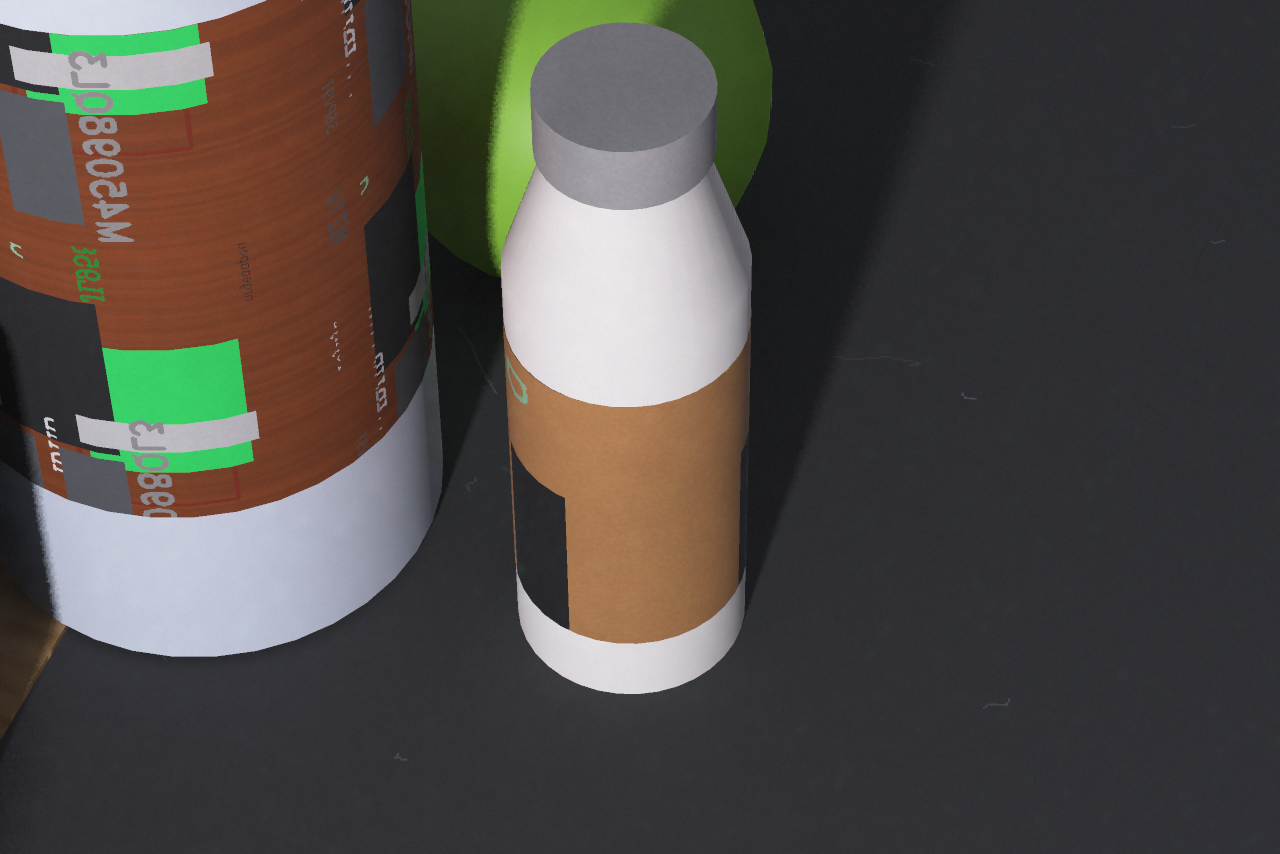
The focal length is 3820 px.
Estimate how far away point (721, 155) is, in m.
0.726
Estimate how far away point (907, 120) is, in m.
0.794
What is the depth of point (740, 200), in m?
0.779
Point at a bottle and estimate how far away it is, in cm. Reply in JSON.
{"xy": [627, 366], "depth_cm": 62.9}
